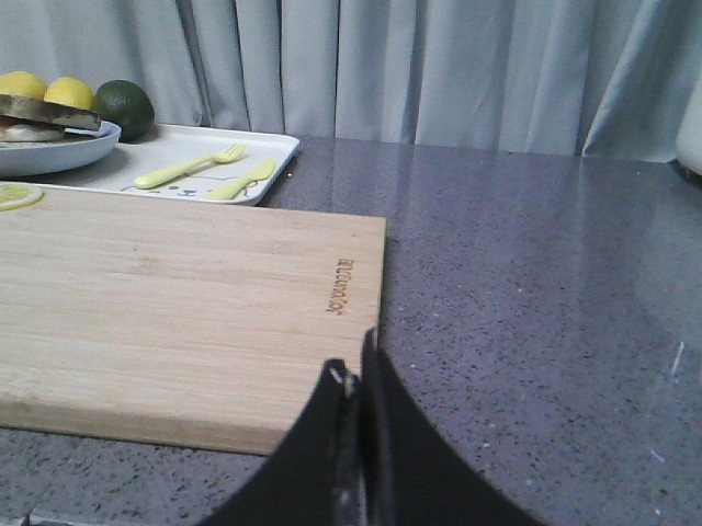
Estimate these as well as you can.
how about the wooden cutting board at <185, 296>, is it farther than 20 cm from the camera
yes
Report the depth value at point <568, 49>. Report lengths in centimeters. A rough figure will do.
I'd estimate 68 cm.
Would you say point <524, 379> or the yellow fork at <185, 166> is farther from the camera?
The more distant is the yellow fork at <185, 166>.
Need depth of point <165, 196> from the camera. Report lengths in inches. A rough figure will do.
The depth is 19 in.
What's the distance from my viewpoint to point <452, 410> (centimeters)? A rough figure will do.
Looks like 25 cm.
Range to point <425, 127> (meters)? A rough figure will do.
Roughly 0.74 m from the viewpoint.
